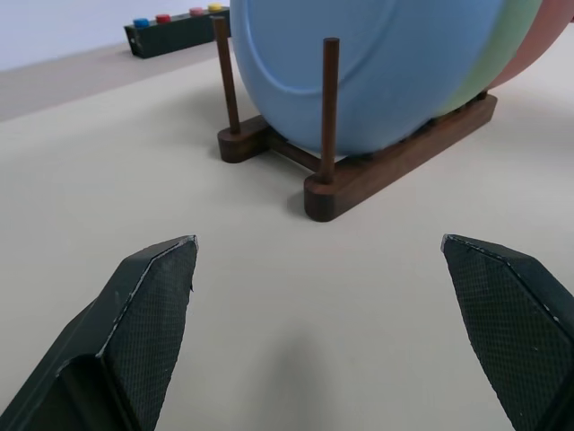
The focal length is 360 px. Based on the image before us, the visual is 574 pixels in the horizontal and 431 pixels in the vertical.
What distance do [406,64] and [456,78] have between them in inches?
1.31

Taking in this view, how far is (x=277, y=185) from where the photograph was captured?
25.2 centimetres

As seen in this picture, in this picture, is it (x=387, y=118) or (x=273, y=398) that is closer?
(x=273, y=398)

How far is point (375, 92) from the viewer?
0.19 meters

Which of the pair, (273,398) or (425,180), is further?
(425,180)

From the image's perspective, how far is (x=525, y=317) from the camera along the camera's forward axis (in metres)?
0.07

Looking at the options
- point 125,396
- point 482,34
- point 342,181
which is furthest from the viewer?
point 342,181

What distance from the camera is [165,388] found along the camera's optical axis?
0.08 m

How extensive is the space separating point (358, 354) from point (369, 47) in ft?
0.48

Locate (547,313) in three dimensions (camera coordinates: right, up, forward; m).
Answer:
(0.047, -0.018, 0.063)

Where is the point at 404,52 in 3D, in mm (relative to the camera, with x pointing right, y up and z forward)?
(58, 80, 173)

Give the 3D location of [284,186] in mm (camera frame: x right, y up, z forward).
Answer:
(-1, 21, 251)

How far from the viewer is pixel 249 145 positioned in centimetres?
27.8

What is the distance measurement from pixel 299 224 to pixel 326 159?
0.04 m

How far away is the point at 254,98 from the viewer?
264 mm

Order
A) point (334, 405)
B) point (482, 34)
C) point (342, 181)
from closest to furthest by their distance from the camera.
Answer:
point (334, 405)
point (482, 34)
point (342, 181)

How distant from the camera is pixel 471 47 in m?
0.18

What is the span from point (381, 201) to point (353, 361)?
120 millimetres

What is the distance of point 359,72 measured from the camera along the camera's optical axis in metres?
0.19

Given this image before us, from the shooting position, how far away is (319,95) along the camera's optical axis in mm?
209

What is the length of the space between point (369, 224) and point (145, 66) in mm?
418

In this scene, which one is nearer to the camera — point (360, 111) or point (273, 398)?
point (273, 398)

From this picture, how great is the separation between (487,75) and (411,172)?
0.254ft
